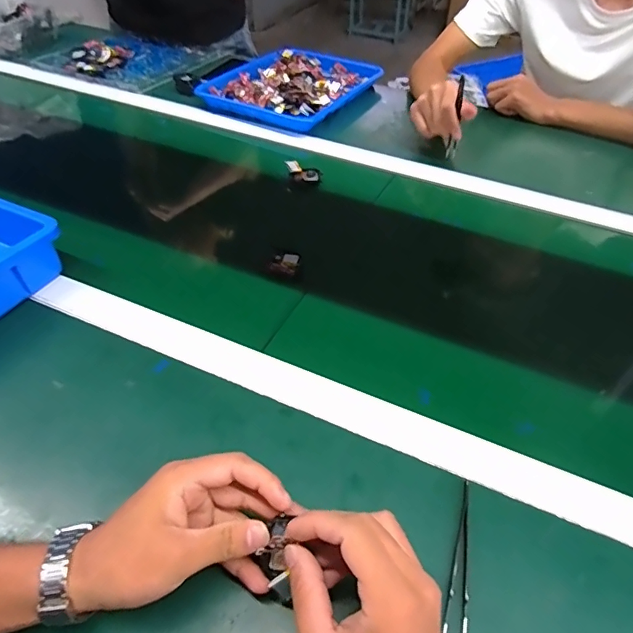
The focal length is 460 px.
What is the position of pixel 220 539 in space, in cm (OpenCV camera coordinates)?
(-5.7, 13.4, 28.1)

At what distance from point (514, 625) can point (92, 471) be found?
324 mm

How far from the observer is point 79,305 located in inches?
19.52

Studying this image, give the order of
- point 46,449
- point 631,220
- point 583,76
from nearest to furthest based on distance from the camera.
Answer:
point 46,449, point 631,220, point 583,76

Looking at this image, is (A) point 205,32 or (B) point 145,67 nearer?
(B) point 145,67

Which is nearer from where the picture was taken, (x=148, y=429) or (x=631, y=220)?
(x=148, y=429)

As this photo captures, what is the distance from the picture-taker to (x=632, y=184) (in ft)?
2.617

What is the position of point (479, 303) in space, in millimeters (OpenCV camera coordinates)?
(373, -30, 1039)

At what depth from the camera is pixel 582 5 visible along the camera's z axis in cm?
75.5

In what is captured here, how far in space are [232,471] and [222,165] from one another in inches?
42.15

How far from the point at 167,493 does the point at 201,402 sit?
0.134 m

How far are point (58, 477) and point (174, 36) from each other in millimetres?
1003

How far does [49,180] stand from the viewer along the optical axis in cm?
107.6

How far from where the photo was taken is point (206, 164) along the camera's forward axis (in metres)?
1.210

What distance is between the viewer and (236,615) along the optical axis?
30.3 centimetres

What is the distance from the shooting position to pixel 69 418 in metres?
0.401

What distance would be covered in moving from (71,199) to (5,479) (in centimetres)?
93.7

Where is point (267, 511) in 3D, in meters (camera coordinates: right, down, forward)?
(-0.031, 0.125, 0.298)

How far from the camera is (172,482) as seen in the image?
0.946 ft

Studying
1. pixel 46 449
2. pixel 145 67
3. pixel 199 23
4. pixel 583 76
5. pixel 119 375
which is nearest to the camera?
pixel 46 449

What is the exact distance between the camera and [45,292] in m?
0.506

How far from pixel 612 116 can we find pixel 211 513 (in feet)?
2.794
